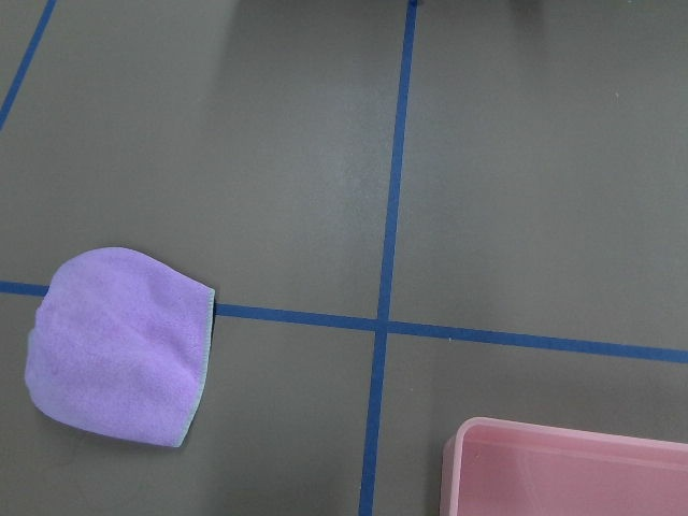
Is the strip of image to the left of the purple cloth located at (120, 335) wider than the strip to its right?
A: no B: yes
A: no
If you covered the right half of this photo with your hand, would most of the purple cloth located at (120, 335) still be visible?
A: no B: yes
B: yes
